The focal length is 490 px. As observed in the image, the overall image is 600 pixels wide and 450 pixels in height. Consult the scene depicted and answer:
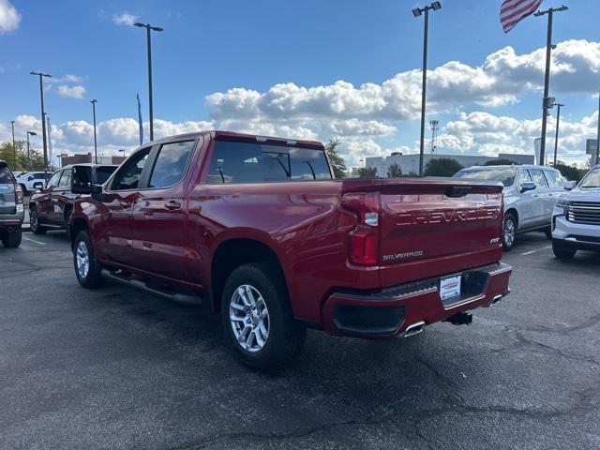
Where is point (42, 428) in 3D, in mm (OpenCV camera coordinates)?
(-1567, 1242, 2996)

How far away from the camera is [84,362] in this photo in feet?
13.3

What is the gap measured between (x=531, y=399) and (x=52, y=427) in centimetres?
314

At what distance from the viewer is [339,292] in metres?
3.13

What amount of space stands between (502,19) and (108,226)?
14169mm

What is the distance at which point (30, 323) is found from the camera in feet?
16.9

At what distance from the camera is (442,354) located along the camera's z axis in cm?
423

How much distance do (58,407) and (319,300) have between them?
1.88 metres

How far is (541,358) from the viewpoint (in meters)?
4.17

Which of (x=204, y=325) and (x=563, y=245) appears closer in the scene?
(x=204, y=325)

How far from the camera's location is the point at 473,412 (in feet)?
10.6

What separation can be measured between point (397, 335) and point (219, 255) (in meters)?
1.71

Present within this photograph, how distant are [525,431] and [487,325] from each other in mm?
2189

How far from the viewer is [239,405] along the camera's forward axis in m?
3.30

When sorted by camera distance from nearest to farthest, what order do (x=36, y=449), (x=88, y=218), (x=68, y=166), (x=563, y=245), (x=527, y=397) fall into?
(x=36, y=449) < (x=527, y=397) < (x=88, y=218) < (x=563, y=245) < (x=68, y=166)

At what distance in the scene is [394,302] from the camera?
9.97 ft

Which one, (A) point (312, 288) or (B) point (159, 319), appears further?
(B) point (159, 319)

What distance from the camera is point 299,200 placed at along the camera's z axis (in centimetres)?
336

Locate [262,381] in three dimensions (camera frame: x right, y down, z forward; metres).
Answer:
(-0.28, 1.17, 3.70)

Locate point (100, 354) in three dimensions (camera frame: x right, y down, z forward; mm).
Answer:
(-1712, 1116, 4227)

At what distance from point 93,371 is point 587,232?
7.92 m

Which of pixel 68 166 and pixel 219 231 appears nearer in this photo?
pixel 219 231

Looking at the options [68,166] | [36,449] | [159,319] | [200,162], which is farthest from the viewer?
[68,166]
